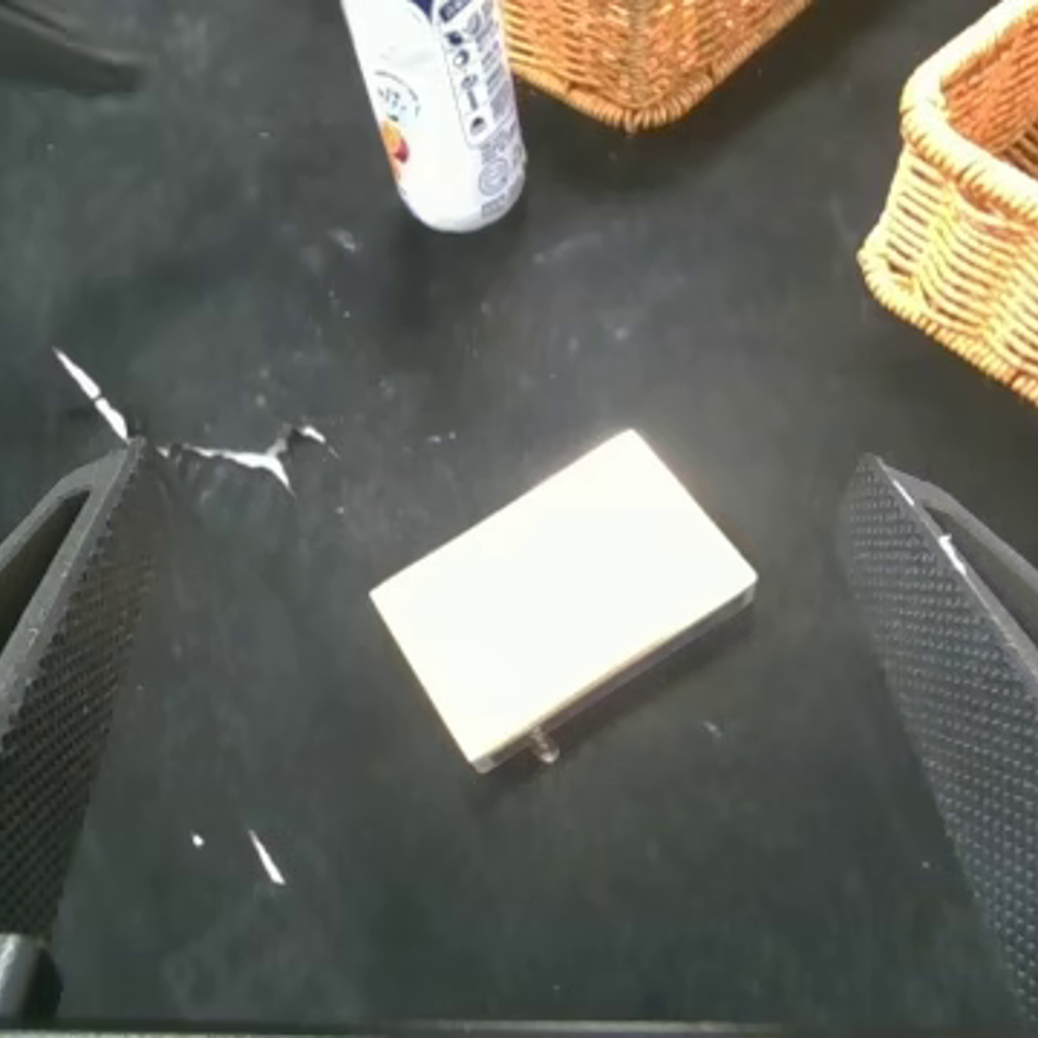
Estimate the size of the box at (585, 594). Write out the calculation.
Actual size ≈ 9.7 cm
Endpoints: (428, 695), (707, 517)
Size in the image = √((707 - 428)² + (695 - 517)²) = 331 px
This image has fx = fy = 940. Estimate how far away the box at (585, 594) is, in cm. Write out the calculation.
Depth = focal length × actual size / size in the image = 940 × 9.7 / 331 = 27.5 cm
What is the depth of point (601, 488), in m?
0.29
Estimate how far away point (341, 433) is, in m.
0.34
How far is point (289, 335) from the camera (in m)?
0.36
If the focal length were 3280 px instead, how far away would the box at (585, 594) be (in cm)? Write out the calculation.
Depth = focal length × actual size / size in the image = 3280 × 9.7 / 331 = 96.1 cm
